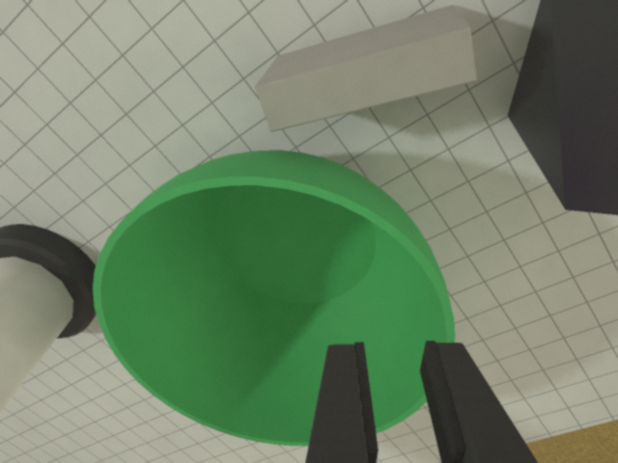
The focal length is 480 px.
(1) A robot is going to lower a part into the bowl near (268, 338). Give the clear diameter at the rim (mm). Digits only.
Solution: 164
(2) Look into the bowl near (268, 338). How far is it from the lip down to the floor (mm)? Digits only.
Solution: 81
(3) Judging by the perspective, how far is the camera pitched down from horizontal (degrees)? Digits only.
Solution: 56
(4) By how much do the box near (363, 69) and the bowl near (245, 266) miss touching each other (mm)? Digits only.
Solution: 9
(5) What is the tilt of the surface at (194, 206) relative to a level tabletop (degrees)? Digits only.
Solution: 57
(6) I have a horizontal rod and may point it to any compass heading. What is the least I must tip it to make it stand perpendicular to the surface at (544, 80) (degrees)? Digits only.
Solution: 0
